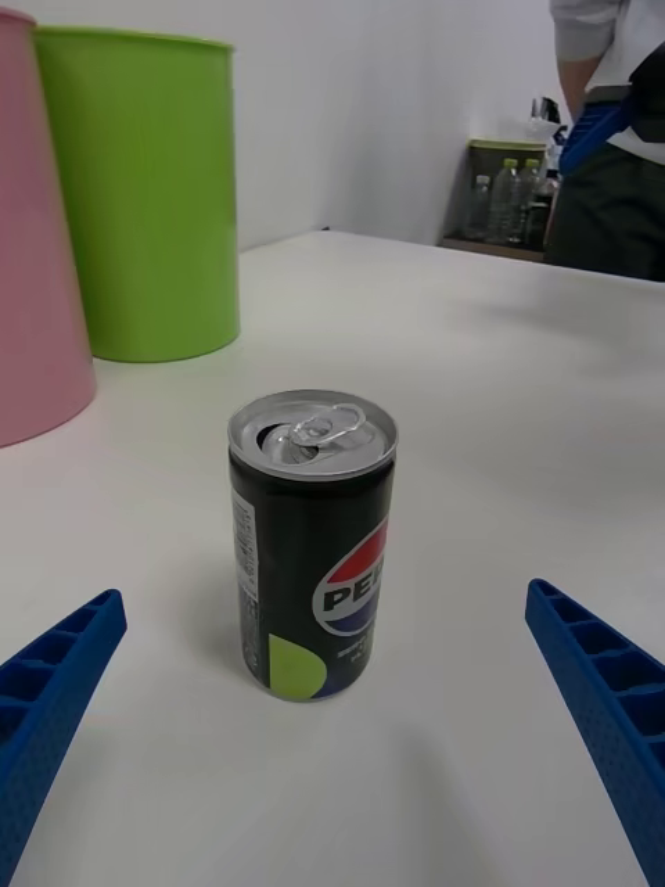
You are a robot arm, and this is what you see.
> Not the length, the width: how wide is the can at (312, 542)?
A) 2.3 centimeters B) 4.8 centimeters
B) 4.8 centimeters
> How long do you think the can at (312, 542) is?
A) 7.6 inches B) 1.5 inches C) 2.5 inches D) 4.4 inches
D) 4.4 inches
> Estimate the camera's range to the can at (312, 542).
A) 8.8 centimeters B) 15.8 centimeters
B) 15.8 centimeters
